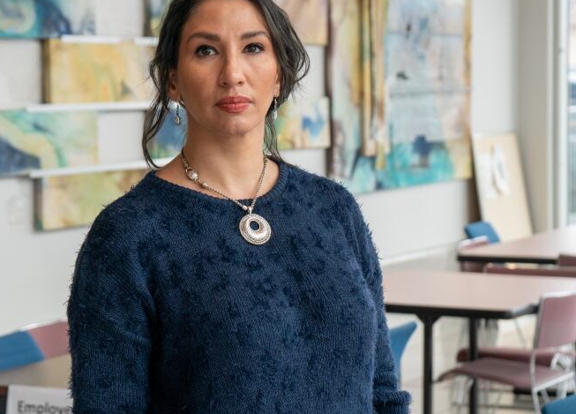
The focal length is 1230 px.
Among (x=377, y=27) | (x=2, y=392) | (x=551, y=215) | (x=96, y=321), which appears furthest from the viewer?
(x=551, y=215)

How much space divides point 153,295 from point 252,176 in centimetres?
26

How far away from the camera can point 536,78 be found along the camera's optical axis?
1123 centimetres

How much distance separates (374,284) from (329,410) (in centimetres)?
26

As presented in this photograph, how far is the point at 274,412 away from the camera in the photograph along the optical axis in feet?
5.67

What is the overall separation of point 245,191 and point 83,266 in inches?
10.9

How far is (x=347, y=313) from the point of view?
1808 millimetres

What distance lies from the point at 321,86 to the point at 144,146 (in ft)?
21.7

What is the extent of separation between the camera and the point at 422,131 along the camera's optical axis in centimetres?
968

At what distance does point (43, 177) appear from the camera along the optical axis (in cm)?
610

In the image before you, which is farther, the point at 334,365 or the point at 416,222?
the point at 416,222

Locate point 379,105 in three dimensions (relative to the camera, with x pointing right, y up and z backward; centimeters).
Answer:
(68, 75, -902)

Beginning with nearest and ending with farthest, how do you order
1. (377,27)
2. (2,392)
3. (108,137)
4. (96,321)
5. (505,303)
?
(96,321) → (2,392) → (505,303) → (108,137) → (377,27)

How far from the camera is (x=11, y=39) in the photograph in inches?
232

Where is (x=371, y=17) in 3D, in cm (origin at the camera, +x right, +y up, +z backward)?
(61, 138, -889)

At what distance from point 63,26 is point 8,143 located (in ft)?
2.28

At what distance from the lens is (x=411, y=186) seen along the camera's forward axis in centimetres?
953

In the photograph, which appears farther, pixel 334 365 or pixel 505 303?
pixel 505 303

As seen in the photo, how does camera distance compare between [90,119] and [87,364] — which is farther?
[90,119]

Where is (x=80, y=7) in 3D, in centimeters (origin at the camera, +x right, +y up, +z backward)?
(-106, 102, -628)

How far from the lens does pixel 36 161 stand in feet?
19.8

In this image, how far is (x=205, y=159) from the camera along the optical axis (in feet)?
5.95

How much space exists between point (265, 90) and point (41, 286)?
4.59m
